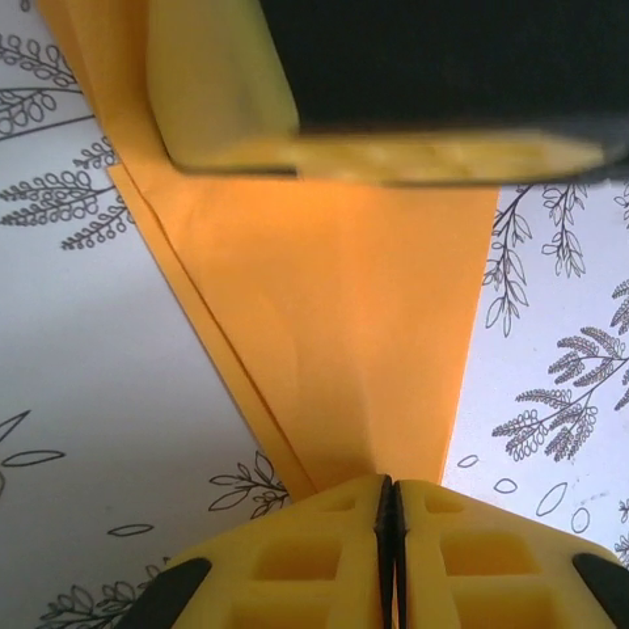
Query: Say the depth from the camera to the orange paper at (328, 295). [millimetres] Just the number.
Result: 94
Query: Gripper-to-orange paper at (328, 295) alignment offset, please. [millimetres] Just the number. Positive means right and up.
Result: -11, +34
